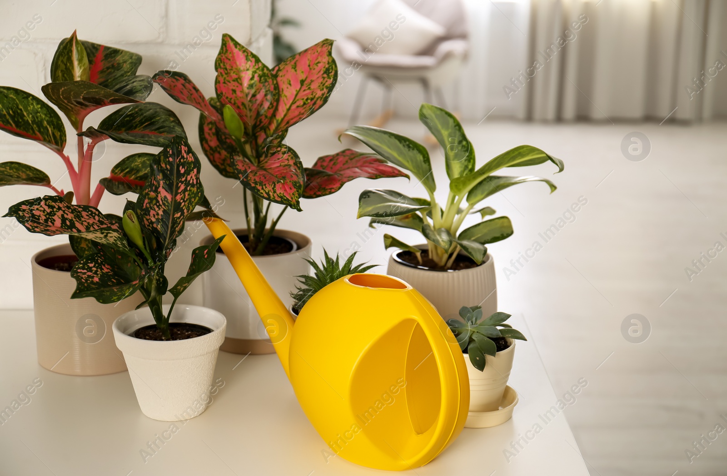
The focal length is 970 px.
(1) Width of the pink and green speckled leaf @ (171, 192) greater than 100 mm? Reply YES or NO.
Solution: NO
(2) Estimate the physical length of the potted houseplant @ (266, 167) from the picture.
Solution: 326 mm
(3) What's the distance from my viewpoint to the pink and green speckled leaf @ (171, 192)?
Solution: 982 mm
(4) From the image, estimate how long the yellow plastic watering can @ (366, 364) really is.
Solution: 319 mm
